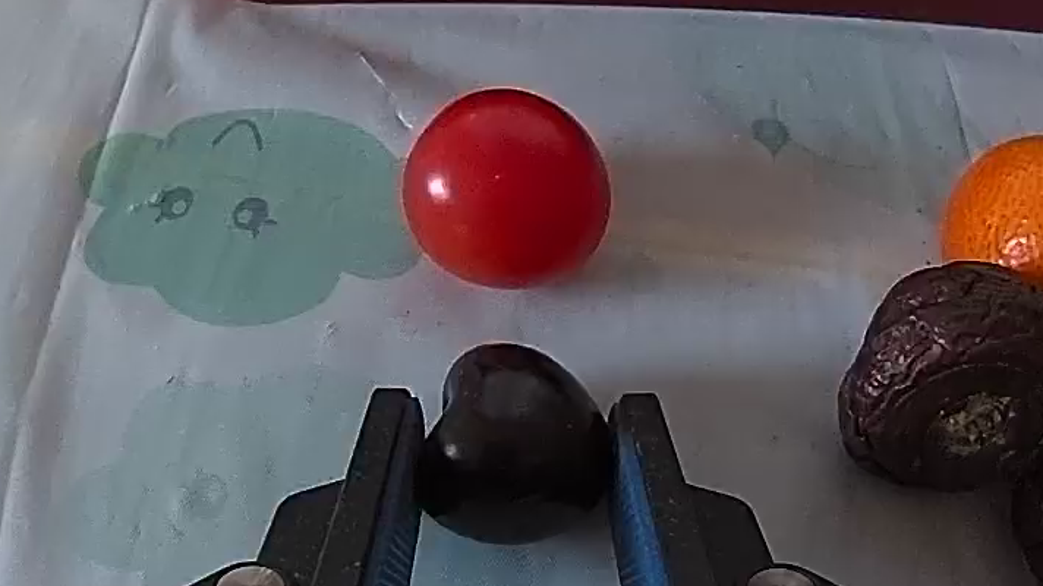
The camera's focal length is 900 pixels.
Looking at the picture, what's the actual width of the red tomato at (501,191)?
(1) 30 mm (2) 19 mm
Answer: (1) 30 mm
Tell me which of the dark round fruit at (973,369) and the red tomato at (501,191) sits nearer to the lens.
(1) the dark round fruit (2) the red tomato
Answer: (1) the dark round fruit
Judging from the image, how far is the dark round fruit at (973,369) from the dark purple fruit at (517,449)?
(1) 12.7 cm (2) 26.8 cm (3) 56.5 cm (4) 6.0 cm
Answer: (4) 6.0 cm
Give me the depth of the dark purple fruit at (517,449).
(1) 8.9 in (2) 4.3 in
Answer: (2) 4.3 in
